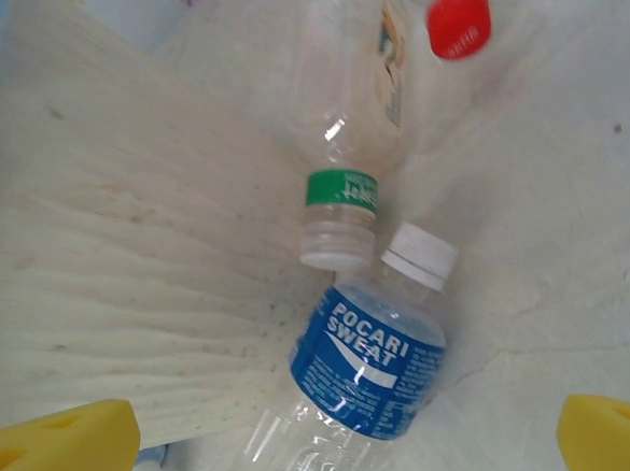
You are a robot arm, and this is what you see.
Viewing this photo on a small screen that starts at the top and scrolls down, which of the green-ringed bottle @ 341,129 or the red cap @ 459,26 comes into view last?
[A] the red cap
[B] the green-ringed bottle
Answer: B
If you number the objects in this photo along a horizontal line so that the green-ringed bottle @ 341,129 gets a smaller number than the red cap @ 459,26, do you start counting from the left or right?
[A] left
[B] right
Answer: A
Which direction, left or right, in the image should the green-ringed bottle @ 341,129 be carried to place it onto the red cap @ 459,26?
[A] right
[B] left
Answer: A
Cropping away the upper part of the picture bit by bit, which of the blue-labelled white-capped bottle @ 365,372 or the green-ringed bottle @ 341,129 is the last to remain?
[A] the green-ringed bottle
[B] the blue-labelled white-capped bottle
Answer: B
